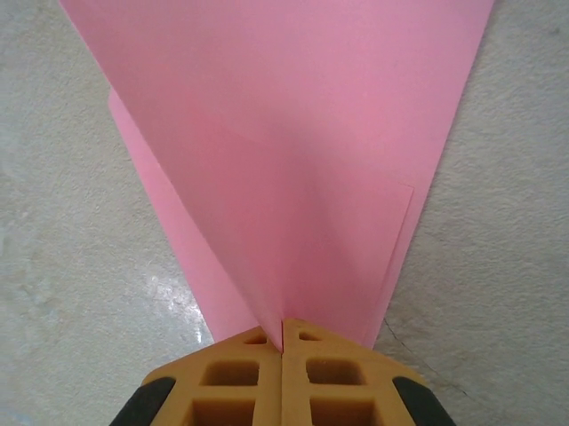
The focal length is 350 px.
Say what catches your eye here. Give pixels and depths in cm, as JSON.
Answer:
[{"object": "table", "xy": [173, 297], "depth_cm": 10.5}]

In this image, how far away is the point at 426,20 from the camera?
0.085 m

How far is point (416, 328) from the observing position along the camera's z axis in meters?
0.088

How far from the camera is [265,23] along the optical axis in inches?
3.80

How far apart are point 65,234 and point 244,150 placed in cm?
6.8

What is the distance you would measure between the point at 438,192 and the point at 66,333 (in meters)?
0.122

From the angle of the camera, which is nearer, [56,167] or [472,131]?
[472,131]

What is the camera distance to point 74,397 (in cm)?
11.4

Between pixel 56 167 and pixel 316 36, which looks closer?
pixel 316 36

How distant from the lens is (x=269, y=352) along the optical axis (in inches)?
2.89

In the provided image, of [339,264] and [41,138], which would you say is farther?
[41,138]

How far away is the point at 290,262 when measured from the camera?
9.5 cm

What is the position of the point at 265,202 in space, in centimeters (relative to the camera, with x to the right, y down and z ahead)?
(-0.5, -0.2, 9.7)

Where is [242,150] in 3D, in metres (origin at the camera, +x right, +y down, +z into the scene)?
(-0.011, -0.017, 0.098)

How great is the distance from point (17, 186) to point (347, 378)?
123 millimetres

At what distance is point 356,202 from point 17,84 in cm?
12.1

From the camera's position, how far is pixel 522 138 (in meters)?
0.082

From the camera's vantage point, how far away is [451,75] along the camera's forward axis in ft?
0.278
